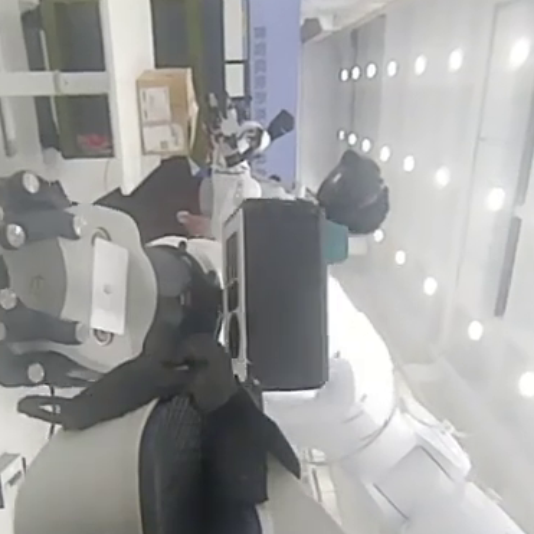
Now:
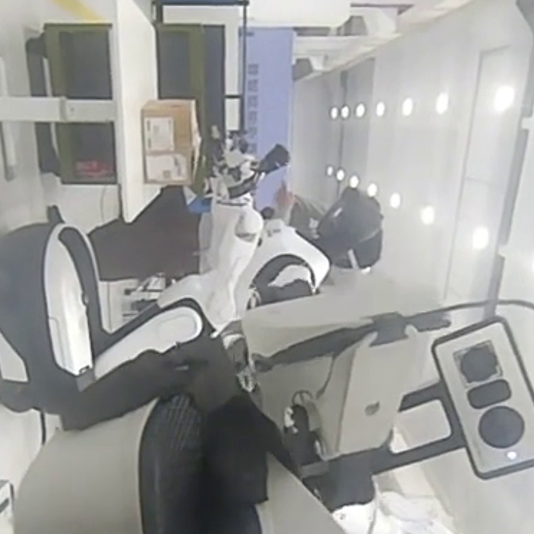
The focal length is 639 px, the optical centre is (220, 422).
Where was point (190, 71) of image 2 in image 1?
[187, 37]
